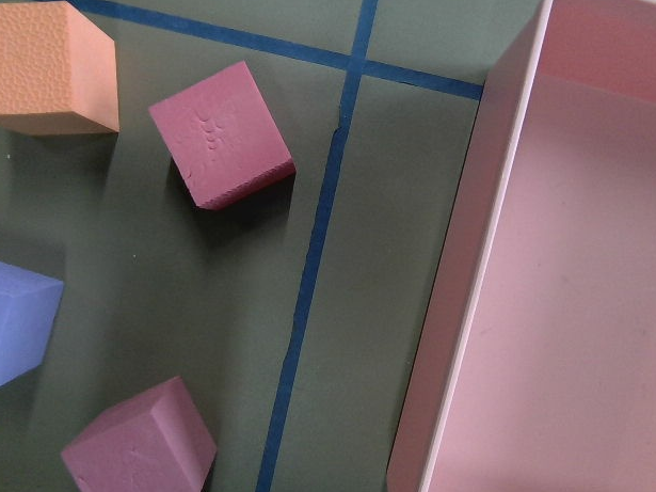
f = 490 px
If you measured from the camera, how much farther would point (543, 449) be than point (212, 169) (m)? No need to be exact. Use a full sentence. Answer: Along the viewing axis, point (543, 449) lies beyond point (212, 169) by 0.07 meters.
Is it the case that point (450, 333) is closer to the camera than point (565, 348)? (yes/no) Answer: Yes
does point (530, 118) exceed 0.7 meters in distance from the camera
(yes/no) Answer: No
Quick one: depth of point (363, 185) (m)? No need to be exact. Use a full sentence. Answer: The depth of point (363, 185) is 0.34 meters.
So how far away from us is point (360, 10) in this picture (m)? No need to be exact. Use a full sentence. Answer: From where the picture was taken, point (360, 10) is about 0.33 meters away.
